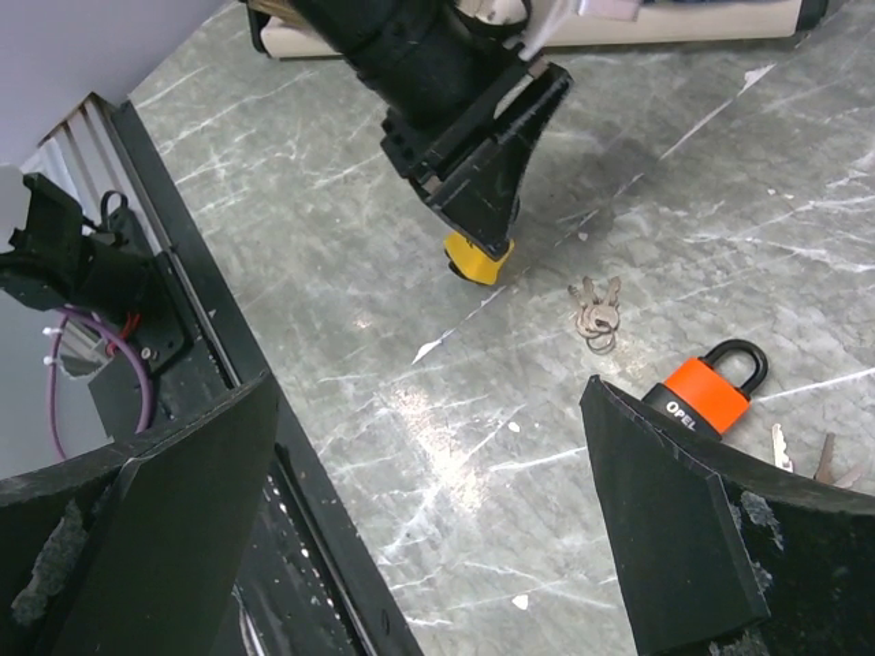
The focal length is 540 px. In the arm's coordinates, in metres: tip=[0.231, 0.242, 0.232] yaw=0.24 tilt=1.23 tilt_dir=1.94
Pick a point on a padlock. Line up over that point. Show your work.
Padlock: pixel (697, 397)
Where the gripper would land: (563, 460)
Offset right in the image: about 0.083 m
Offset up in the image: about 0.031 m
Image right, in the arm's axes = (cos(yaw), sin(yaw)) = (cos(0.24), sin(0.24)) = (0.971, 0.238)
Image up, in the arm's axes = (-sin(yaw), cos(yaw)) = (-0.238, 0.971)
Move = offset right * image right + offset up * image up = 0.083 * (0.971, 0.238) + 0.031 * (-0.238, 0.971) = (0.073, 0.050) m
Target = tip + move = (0.231, 0.242) + (0.073, 0.050) = (0.304, 0.292) m
Distance to move = sqrt(0.073^2 + 0.050^2) = 0.088 m
Lined up before moving (within 0.02 m)? 0.088 >= 0.02, so no
